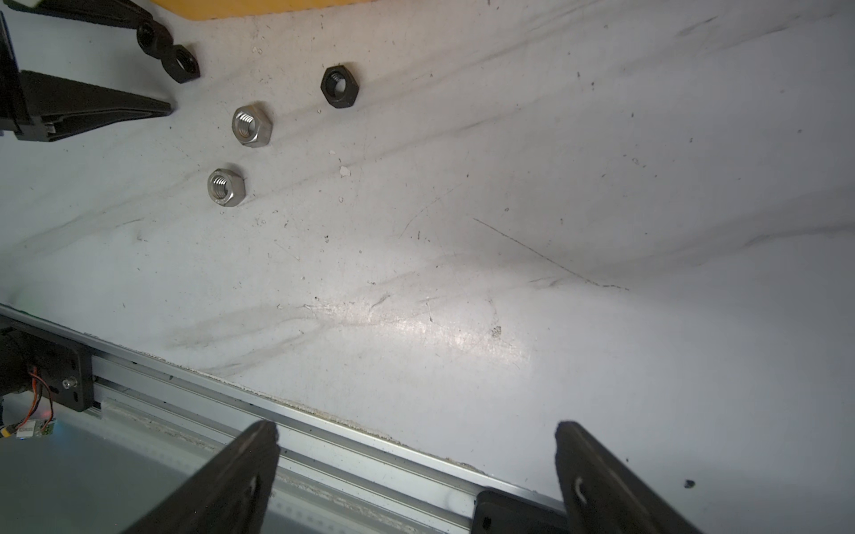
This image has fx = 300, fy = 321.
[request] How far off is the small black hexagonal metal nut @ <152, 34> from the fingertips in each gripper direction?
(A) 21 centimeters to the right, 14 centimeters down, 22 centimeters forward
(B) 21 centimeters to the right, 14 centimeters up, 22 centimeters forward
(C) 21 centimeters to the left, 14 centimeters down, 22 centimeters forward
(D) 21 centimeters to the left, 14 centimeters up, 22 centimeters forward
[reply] (D) 21 centimeters to the left, 14 centimeters up, 22 centimeters forward
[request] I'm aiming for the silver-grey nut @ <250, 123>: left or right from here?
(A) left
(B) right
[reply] (A) left
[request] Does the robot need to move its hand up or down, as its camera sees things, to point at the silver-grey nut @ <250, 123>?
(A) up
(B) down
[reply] (A) up
